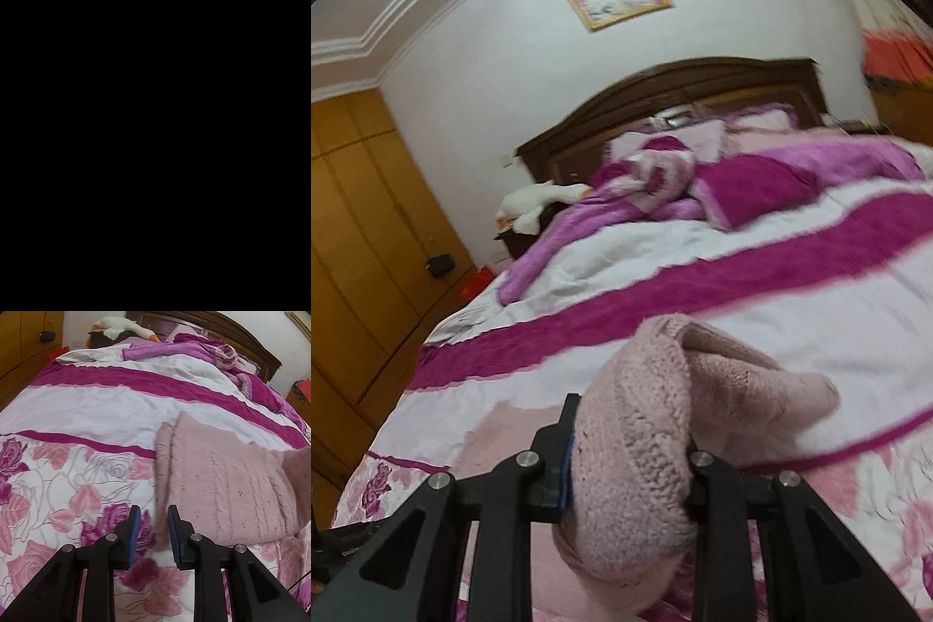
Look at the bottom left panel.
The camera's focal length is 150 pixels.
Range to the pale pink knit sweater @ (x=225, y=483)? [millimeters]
187
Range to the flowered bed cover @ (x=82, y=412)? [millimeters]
233
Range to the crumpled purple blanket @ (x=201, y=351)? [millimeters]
482
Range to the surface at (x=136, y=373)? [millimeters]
389
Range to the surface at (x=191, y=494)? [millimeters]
167
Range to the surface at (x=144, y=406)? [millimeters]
280
